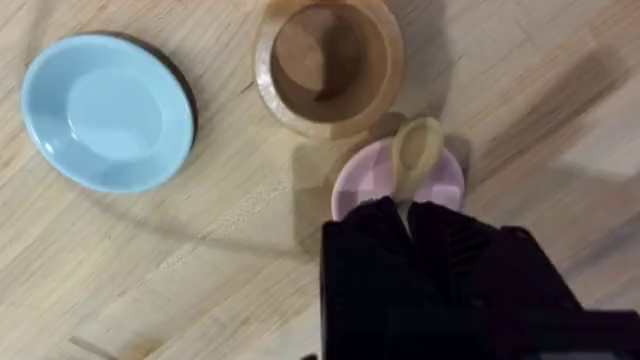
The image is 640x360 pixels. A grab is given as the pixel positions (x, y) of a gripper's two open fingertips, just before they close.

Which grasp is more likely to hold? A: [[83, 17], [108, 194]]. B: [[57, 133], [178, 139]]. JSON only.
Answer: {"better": "A", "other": "too_narrow"}

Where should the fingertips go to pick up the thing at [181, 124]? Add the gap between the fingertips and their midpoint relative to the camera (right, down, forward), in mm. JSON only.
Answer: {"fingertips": [[55, 31], [169, 186]], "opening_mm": 90, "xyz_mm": [-103, -35, 188]}

